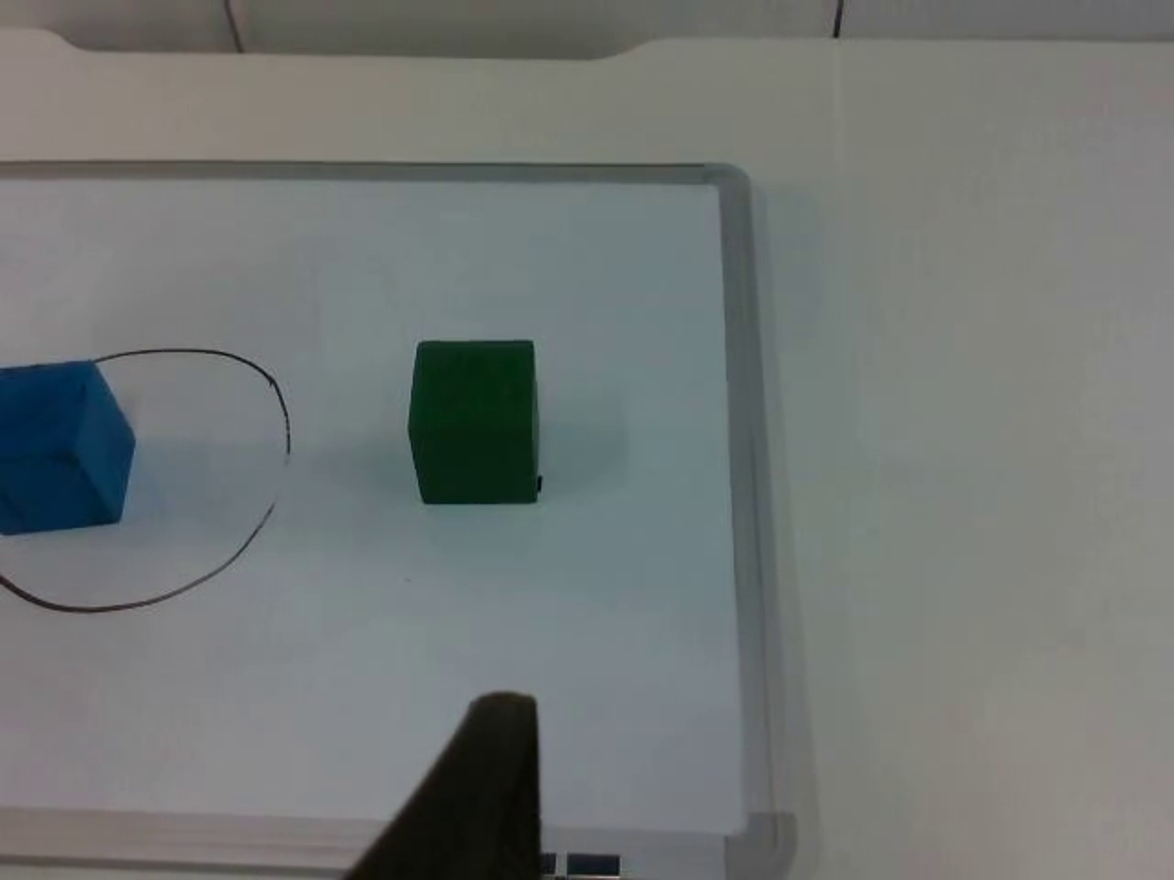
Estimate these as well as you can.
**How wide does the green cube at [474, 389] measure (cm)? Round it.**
5

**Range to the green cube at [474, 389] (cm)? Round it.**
44

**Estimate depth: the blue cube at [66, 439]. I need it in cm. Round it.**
43

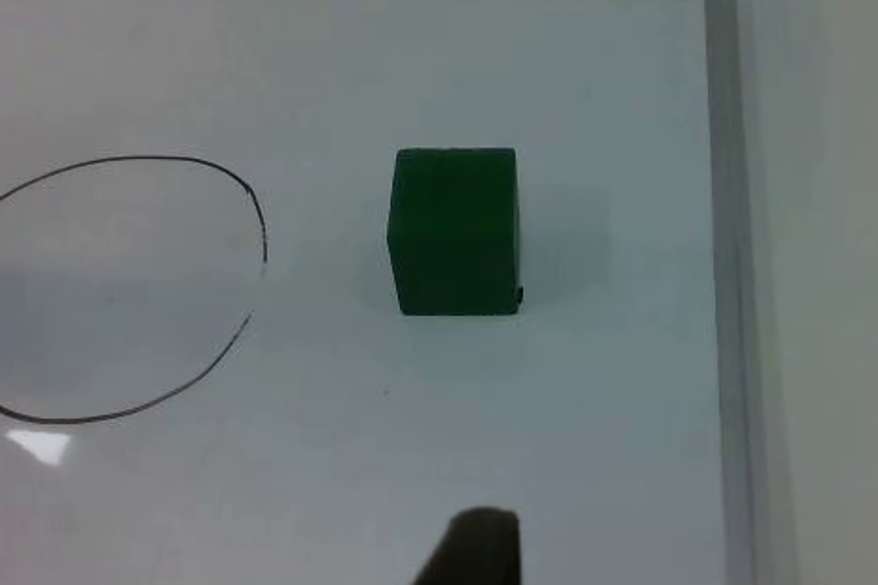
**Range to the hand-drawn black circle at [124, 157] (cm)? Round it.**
53

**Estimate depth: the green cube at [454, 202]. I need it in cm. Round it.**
44

